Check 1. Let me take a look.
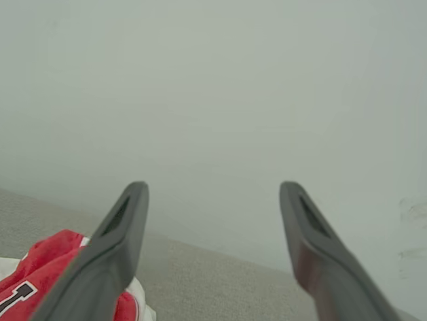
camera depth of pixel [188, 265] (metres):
0.424
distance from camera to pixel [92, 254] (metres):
0.080
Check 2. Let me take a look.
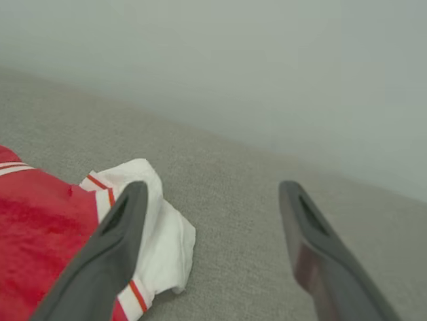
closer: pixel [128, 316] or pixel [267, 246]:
pixel [128, 316]
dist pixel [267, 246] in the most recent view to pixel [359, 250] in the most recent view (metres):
0.097
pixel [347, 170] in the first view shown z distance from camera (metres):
0.597
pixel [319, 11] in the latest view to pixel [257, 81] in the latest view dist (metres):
0.134
